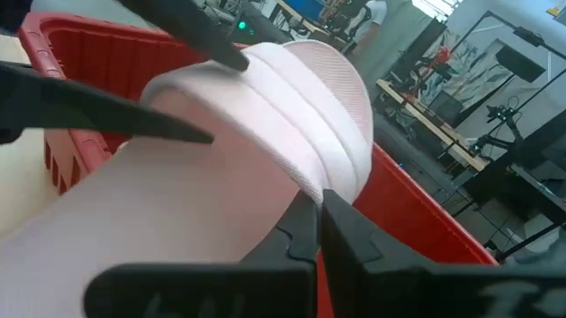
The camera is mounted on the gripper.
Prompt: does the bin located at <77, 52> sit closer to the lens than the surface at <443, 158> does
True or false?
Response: true

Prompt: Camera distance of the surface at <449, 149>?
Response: Estimated at 291.8 cm.

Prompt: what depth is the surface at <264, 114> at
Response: About 11.8 cm from the camera.

